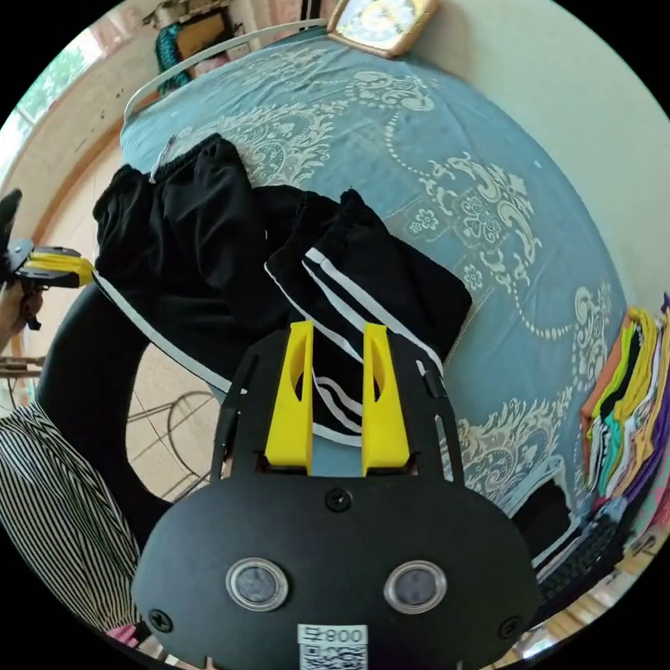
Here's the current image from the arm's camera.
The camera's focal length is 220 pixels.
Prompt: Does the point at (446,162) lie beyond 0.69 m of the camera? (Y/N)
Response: N.

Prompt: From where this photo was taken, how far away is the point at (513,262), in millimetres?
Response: 271

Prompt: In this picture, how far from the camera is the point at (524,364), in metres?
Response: 0.260

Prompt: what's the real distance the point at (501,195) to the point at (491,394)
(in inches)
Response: 13.6

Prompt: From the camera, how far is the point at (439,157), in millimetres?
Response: 281

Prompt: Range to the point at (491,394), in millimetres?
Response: 257

